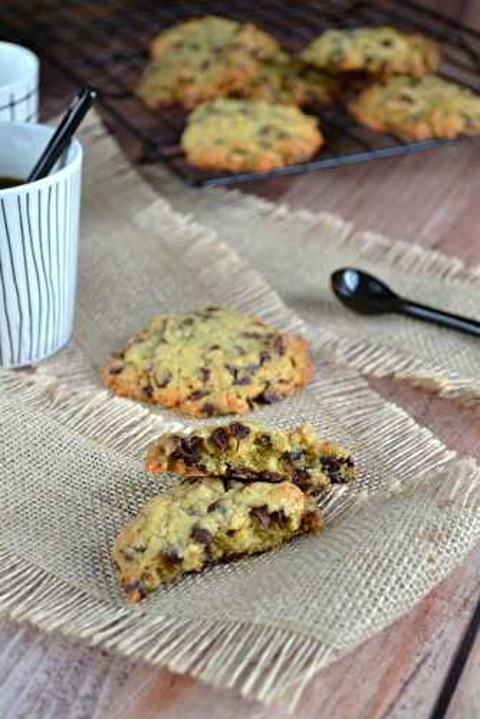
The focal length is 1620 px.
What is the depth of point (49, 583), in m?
0.553
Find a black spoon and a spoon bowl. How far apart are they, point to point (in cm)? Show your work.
Black spoon: at (62, 134), depth ≈ 63.5 cm
Spoon bowl: at (364, 292), depth ≈ 70.4 cm
Gap across the image ≈ 13.7 cm
Depth gap = 70.4 − 63.5 = 6.9 cm
Distance = √(gap across the image² + depth gap²) = √(13.7² + 6.9²) = 15.3 cm
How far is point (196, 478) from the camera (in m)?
0.565
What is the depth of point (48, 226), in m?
0.632
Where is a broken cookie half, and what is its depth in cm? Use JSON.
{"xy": [253, 455], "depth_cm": 56.9}
